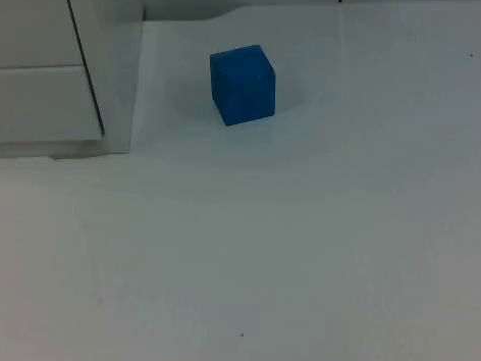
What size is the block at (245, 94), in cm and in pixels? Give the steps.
Physical span ≈ 6.6 cm
Opposite edges: (236, 49), (251, 120)
Span in pixels = √((251 - 236)² + (120 - 49)²) = 73 px
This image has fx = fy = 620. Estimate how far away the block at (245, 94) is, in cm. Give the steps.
Depth = focal length × physical span / span in pixels = 620 × 6.6 / 73 = 56.1 cm
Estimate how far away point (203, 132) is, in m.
0.587
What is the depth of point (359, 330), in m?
0.440
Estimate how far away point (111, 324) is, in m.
0.454
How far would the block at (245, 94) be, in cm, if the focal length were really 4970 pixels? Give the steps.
Depth = focal length × physical span / span in pixels = 4970 × 6.6 / 73 = 449.3 cm
